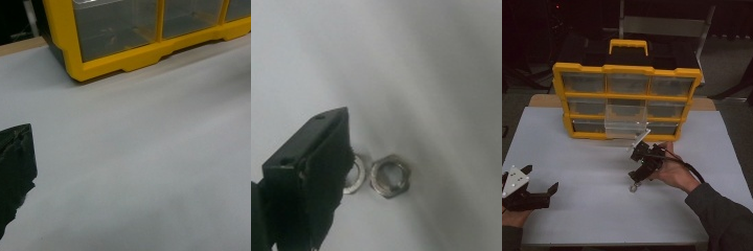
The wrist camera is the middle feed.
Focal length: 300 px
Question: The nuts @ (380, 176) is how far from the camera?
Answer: ~17 cm

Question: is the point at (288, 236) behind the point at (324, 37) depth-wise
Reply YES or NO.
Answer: NO

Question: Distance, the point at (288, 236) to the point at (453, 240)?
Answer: ~12 cm

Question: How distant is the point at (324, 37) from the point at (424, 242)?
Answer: ~13 cm

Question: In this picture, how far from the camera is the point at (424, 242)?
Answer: ~17 cm

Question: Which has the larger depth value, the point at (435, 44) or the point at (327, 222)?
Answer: the point at (435, 44)

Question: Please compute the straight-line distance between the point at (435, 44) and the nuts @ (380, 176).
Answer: ~8 cm

